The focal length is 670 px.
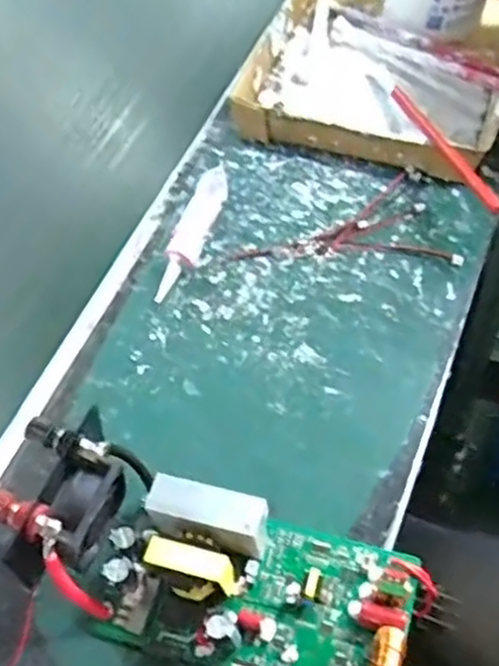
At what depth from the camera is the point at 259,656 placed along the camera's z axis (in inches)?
15.38

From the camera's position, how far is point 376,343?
51.0 cm

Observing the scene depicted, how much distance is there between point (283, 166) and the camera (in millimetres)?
632

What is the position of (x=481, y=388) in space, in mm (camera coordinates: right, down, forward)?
(447, 107, 1252)

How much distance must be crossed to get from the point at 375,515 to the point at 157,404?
0.177 metres

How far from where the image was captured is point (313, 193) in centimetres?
60.9

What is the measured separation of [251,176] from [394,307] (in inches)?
7.64

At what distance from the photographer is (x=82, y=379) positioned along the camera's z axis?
1.705ft

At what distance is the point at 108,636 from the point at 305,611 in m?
0.124

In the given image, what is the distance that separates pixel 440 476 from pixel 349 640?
34.22 inches

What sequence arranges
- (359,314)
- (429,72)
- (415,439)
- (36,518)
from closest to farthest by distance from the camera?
(36,518) → (415,439) → (359,314) → (429,72)

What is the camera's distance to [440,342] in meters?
0.509

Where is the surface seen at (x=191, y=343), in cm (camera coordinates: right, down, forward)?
(-4.4, 1.0, 52.8)

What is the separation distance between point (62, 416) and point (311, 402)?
0.182 m

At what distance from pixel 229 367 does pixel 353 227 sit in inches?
6.63

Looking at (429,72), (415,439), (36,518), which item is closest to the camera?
(36,518)

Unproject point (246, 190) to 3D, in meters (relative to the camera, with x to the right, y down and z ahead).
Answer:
(-0.001, -0.126, 0.619)

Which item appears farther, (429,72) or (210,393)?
(429,72)

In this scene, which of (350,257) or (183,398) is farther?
(350,257)

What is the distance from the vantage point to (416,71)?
67.6 centimetres

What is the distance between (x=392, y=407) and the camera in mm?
478

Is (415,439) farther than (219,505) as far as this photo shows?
Yes

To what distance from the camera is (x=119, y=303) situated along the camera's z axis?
21.84 inches
